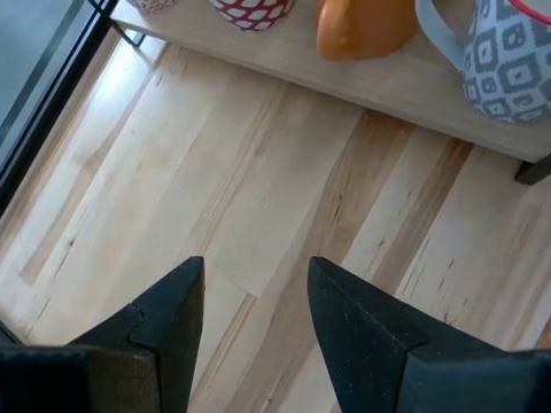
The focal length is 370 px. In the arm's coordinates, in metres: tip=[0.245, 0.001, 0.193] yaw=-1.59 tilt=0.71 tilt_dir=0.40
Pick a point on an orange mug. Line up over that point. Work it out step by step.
Orange mug: at (366, 28)
Where the gripper would land: (328, 302)
Gap right in the picture ≈ 0.046 m
Gap up in the picture ≈ 0.162 m
Picture right, in the arm's axes = (cos(yaw), sin(yaw)) = (cos(-1.59), sin(-1.59)) = (-0.019, -1.000)
Picture up, in the arm's axes = (-sin(yaw), cos(yaw)) = (1.000, -0.019)
Move = gap right × picture right + gap up × picture up = 0.046 × (-0.019, -1.000) + 0.162 × (1.000, -0.019) = (0.161, -0.049) m
Target = tip + move = (0.245, 0.001) + (0.161, -0.049) = (0.406, -0.048) m
Distance to move = √(0.161² + (-0.049)²) = 0.168 m
Lined up already (within 0.02 m)? 0.168 ≥ 0.02, so no
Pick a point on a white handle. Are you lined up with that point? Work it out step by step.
White handle: at (437, 32)
Where the gripper would land: (328, 302)
Gap right in the picture ≈ 0.083 m
Gap up in the picture ≈ 0.145 m
Picture right, in the arm's axes = (cos(yaw), sin(yaw)) = (cos(-1.59), sin(-1.59)) = (-0.019, -1.000)
Picture up, in the arm's axes = (-sin(yaw), cos(yaw)) = (1.000, -0.019)
Move = gap right × picture right + gap up × picture up = 0.083 × (-0.019, -1.000) + 0.145 × (1.000, -0.019) = (0.143, -0.086) m
Target = tip + move = (0.245, 0.001) + (0.143, -0.086) = (0.388, -0.085) m
Distance to move = √(0.143² + (-0.086)²) = 0.167 m
Lined up (within 0.02 m)? 0.167 ≥ 0.02, so no
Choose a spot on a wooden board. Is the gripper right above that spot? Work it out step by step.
Wooden board: at (404, 85)
Where the gripper would land: (328, 302)
Gap right in the picture ≈ 0.071 m
Gap up in the picture ≈ 0.149 m
Picture right, in the arm's axes = (cos(yaw), sin(yaw)) = (cos(-1.59), sin(-1.59)) = (-0.019, -1.000)
Picture up, in the arm's axes = (-sin(yaw), cos(yaw)) = (1.000, -0.019)
Move = gap right × picture right + gap up × picture up = 0.071 × (-0.019, -1.000) + 0.149 × (1.000, -0.019) = (0.148, -0.074) m
Target = tip + move = (0.245, 0.001) + (0.148, -0.074) = (0.393, -0.073) m
Distance to move = √(0.148² + (-0.074)²) = 0.165 m
Lined up (within 0.02 m)? 0.165 ≥ 0.02, so no
